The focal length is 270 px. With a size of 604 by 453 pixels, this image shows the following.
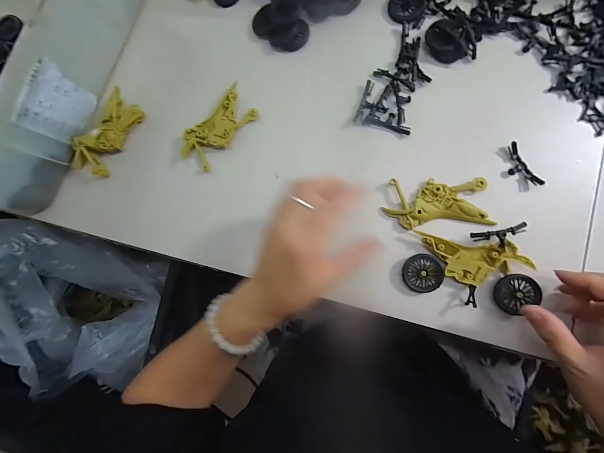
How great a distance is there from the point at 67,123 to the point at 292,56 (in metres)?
0.274

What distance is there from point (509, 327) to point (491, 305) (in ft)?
0.081

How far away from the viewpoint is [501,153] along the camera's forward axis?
279 millimetres

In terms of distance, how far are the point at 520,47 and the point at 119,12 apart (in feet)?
1.482

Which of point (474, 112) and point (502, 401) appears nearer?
point (474, 112)

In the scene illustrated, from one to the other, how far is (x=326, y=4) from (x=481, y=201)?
283 mm

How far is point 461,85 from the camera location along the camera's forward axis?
29.3cm

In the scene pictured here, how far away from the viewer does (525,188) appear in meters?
0.272

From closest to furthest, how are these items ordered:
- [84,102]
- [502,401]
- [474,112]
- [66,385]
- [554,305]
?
[554,305] < [474,112] < [84,102] < [502,401] < [66,385]

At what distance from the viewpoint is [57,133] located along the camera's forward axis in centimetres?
31.3

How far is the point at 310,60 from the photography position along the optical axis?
32.3 cm

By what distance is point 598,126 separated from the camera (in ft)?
0.880

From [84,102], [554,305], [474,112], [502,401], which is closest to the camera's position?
[554,305]

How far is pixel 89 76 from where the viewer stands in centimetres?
32.3

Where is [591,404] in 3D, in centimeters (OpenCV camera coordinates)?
(22.0, 13.5, 20.8)

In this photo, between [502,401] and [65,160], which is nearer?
[65,160]

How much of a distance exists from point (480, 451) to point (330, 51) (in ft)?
1.862

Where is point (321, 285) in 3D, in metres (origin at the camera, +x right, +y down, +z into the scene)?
(0.017, 0.049, 0.229)

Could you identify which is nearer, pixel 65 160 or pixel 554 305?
pixel 554 305

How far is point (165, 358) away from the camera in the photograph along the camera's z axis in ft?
0.916

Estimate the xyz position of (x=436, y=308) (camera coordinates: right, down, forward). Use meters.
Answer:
(0.134, 0.082, 0.274)

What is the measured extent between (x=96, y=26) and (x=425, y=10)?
367 millimetres

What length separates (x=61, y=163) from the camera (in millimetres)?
340
